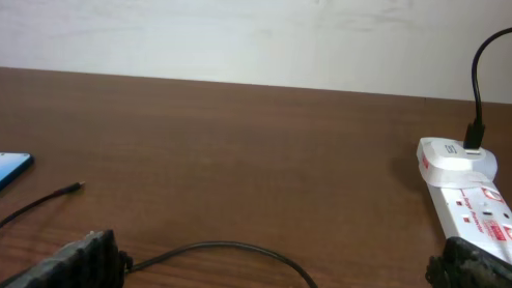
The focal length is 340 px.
### The white adapter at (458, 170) is to the right of the end effector, true?
yes

### Going 30 cm along the direction the fingers point: short of the white adapter still?
no

